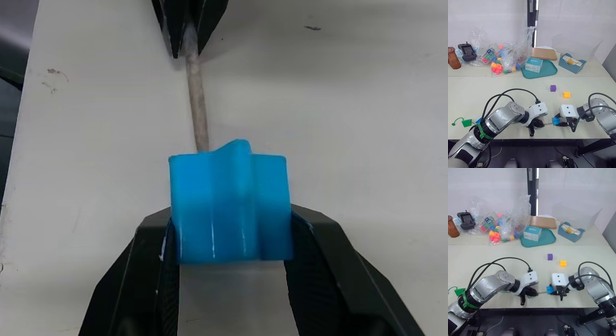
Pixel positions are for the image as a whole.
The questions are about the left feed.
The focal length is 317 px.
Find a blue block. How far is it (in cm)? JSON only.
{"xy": [230, 198], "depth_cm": 7.9}
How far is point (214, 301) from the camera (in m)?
0.096
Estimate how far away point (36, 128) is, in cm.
10.4
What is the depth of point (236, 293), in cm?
9.7
